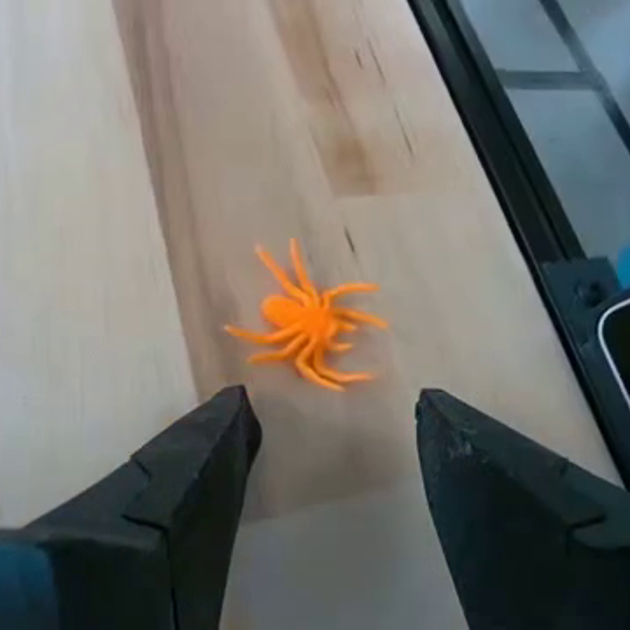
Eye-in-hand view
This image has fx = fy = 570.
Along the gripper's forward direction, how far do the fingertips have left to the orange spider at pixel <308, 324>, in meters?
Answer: 0.018 m
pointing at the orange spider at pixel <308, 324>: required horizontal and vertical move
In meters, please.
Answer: left 0.005 m, up 0.013 m
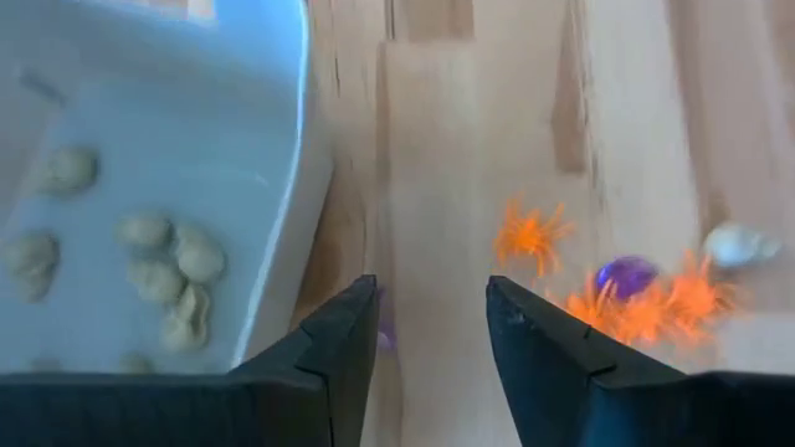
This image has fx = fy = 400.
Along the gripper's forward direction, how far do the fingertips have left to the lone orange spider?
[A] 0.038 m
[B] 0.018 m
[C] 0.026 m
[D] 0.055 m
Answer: D
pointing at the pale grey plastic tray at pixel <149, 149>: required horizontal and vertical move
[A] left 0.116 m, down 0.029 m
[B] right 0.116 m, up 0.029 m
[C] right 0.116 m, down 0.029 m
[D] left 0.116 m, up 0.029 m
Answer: D
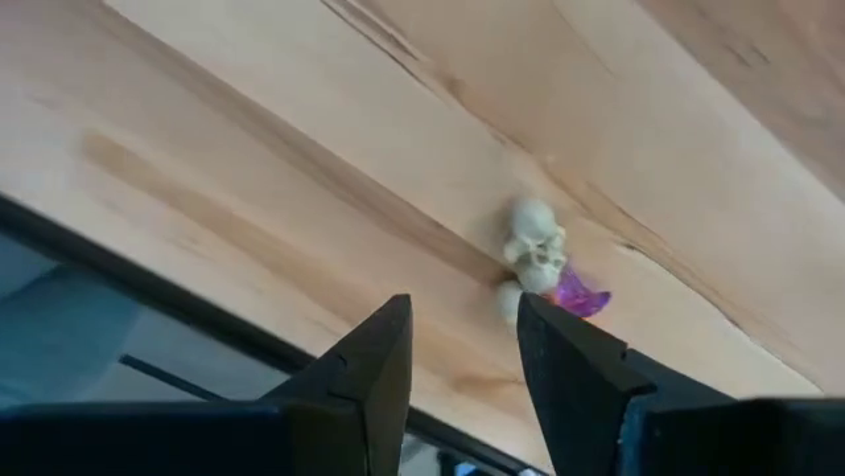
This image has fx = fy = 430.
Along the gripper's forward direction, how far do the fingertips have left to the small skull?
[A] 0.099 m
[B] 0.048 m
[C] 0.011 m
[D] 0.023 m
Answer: B
